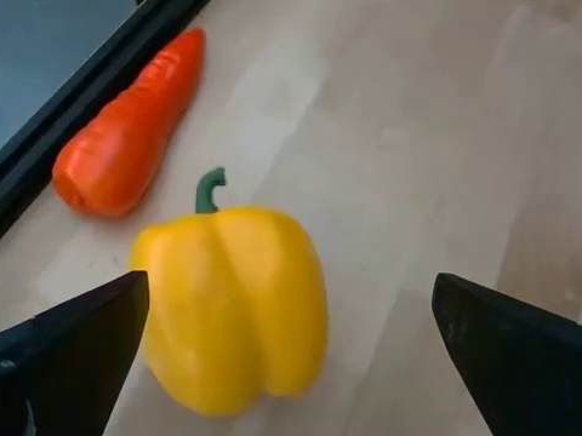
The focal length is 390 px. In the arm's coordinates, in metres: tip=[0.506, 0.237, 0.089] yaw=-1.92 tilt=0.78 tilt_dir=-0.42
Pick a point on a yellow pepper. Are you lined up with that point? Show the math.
Yellow pepper: at (230, 303)
Where the gripper would land if lowered straight down: (282, 310)
Offset right in the image ≈ -0.018 m
Offset up in the image ≈ 0.002 m
Image right, in the arm's axes = (cos(yaw), sin(yaw)) = (cos(-1.92), sin(-1.92)) = (-0.342, -0.940)
Image up, in the arm's axes = (-sin(yaw), cos(yaw)) = (0.940, -0.342)
Move = offset right · image right + offset up · image up = -0.018 · (-0.342, -0.940) + 0.002 · (0.940, -0.342) = (0.008, 0.016) m
New position = tip + move = (0.506, 0.237) + (0.008, 0.016) = (0.514, 0.253) m
Length of the move = √(0.008² + 0.016²) = 0.018 m
Lined up (within 0.02 m)? 0.018 < 0.02, so yes
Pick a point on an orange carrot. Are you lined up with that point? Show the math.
Orange carrot: at (129, 133)
Where the gripper would land if lowered straight down: (282, 310)
Offset right in the image ≈ -0.069 m
Offset up in the image ≈ 0.090 m
Image right, in the arm's axes = (cos(yaw), sin(yaw)) = (cos(-1.92), sin(-1.92)) = (-0.342, -0.940)
Image up, in the arm's axes = (-sin(yaw), cos(yaw)) = (0.940, -0.342)
Move = offset right · image right + offset up · image up = -0.069 · (-0.342, -0.940) + 0.090 · (0.940, -0.342) = (0.108, 0.034) m
New position = tip + move = (0.506, 0.237) + (0.108, 0.034) = (0.614, 0.271) m
Length of the move = √(0.108² + 0.034²) = 0.113 m
Lined up (within 0.02 m)? 0.113 ≥ 0.02, so no
